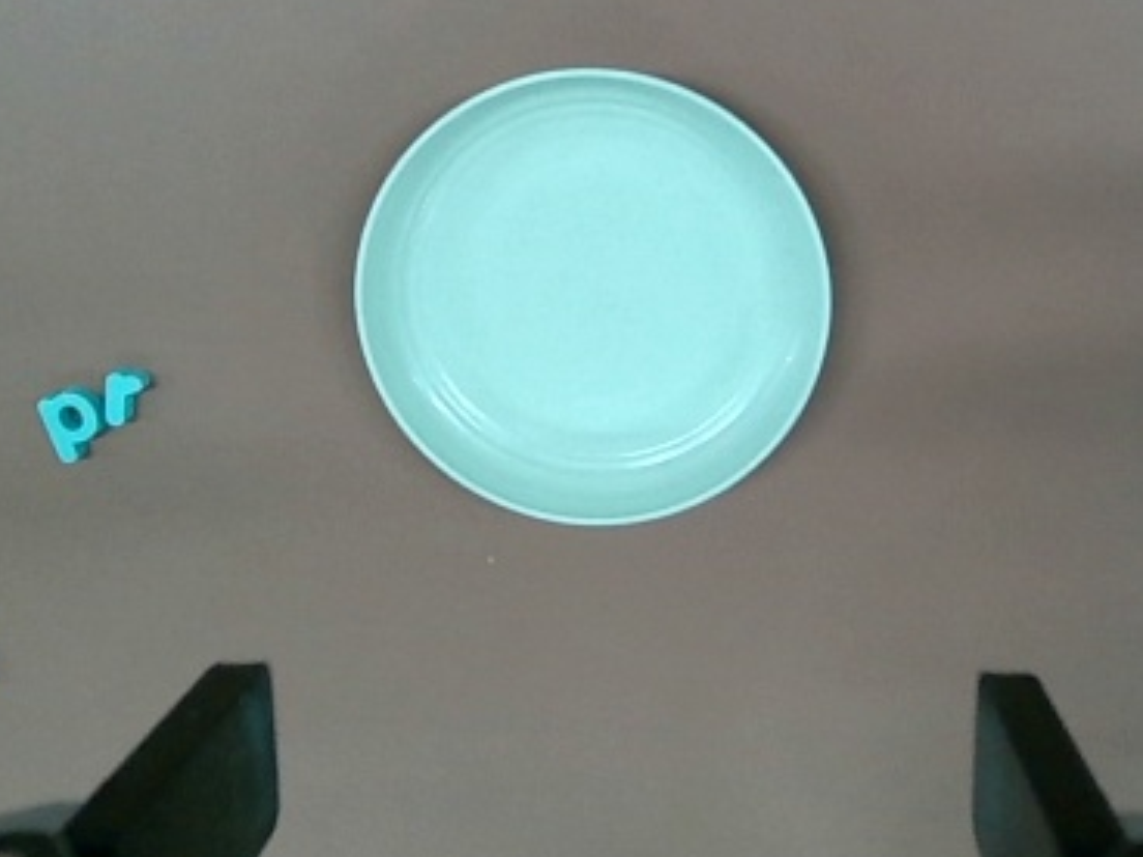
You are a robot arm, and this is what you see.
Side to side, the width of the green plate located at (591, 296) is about 19.8 centimeters.
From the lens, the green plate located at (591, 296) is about 52.2 centimeters away.
